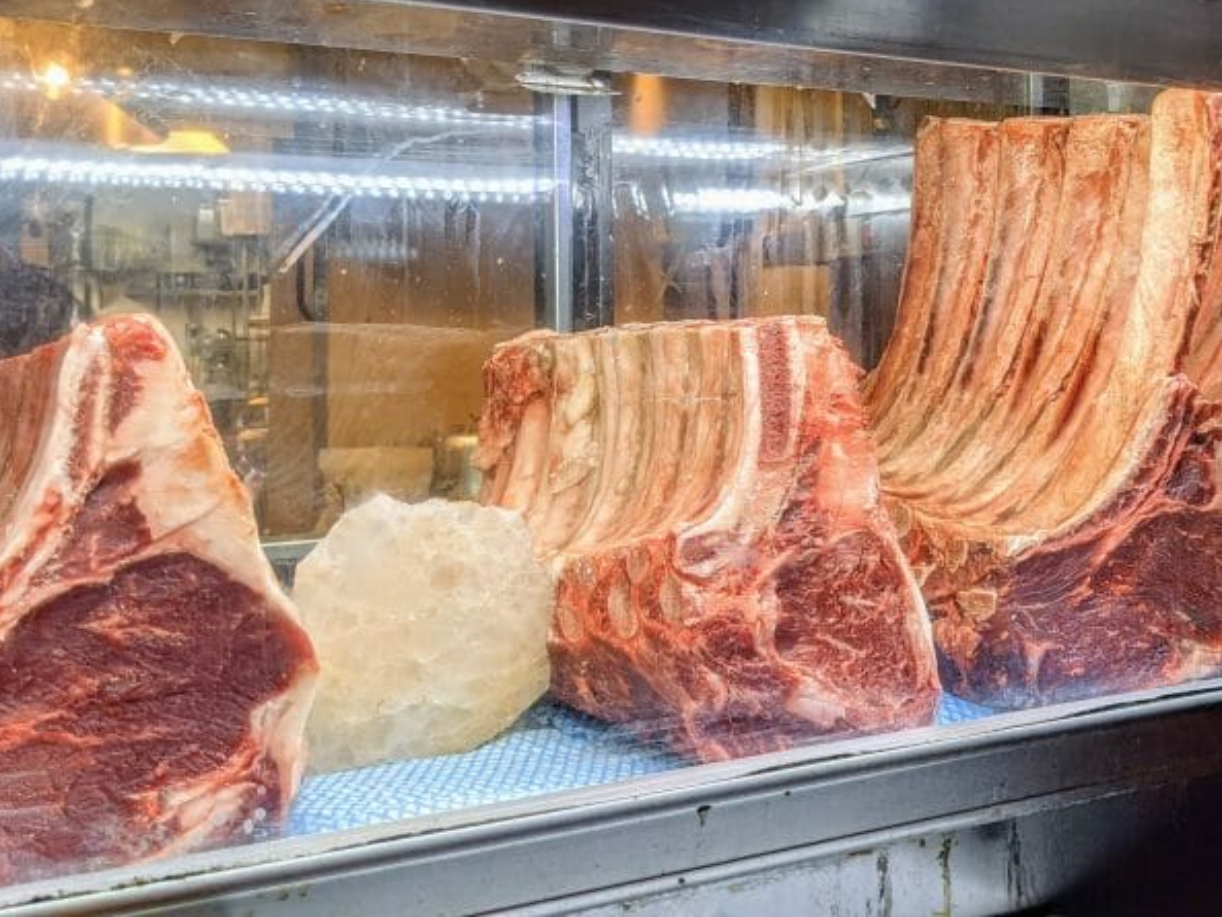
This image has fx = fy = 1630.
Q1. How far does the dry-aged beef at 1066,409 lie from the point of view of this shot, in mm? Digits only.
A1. 1370

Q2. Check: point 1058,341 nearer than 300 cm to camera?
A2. Yes

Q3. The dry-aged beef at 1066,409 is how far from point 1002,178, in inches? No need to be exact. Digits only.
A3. 10

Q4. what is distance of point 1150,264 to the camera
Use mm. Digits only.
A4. 1382

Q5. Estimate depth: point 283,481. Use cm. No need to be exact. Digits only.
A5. 108

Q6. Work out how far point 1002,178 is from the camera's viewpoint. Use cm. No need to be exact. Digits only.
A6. 152

